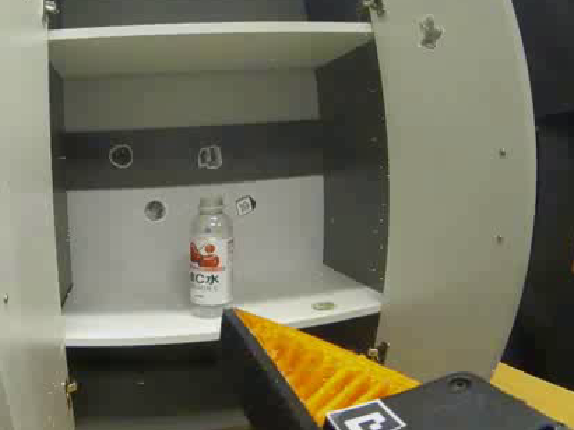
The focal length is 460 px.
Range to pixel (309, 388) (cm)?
Maybe 11.3 cm.
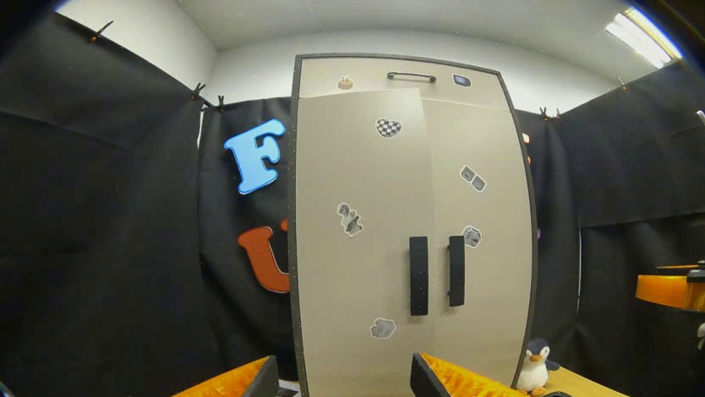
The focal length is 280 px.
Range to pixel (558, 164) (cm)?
Maybe 108.8 cm.
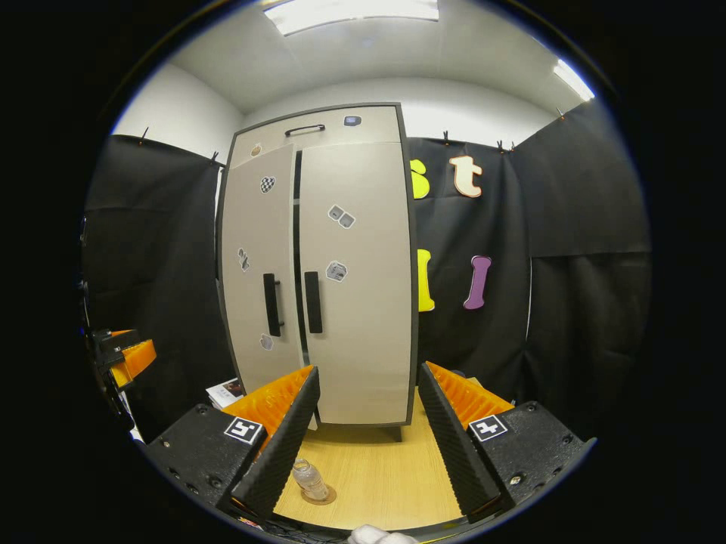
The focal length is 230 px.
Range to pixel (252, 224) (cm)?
Maybe 48.8 cm.
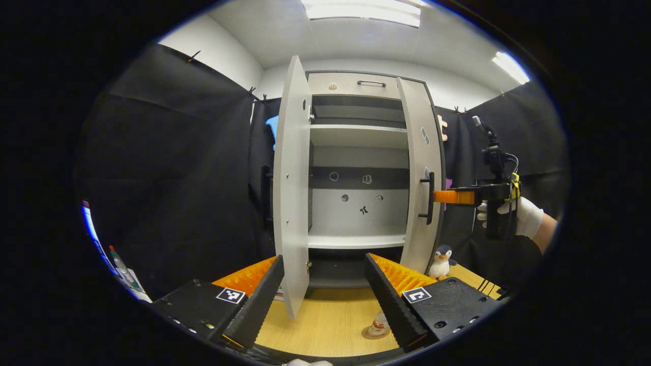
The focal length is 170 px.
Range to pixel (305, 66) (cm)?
Maybe 137.9 cm.
